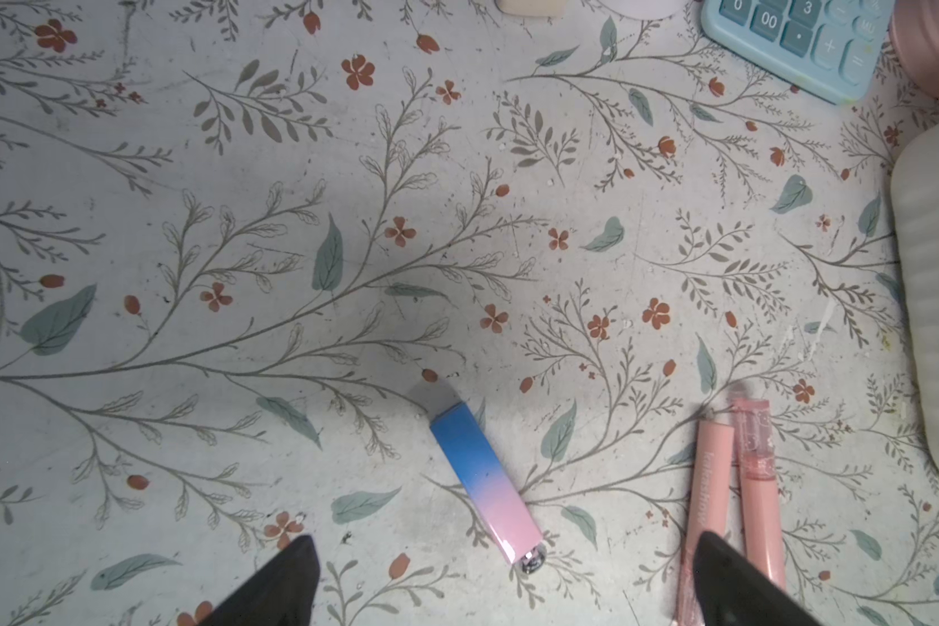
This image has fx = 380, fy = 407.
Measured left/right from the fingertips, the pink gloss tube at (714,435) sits 11.1 cm to the right.
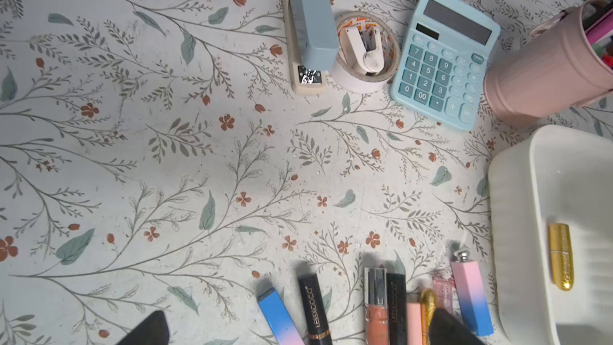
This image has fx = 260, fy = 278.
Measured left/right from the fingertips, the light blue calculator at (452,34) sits 20.5 cm to the right.
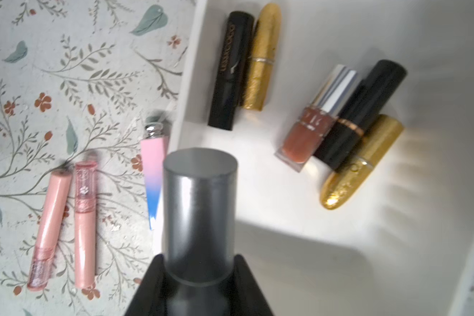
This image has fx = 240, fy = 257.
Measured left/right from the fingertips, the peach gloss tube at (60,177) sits 12.5 cm to the left.
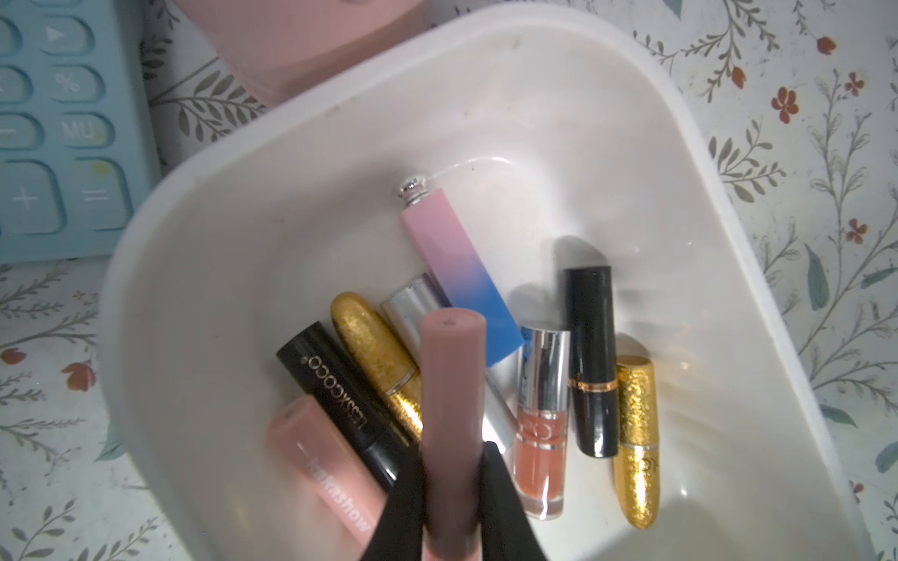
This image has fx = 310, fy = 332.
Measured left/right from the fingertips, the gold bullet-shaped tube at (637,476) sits 8.3 cm to the right.
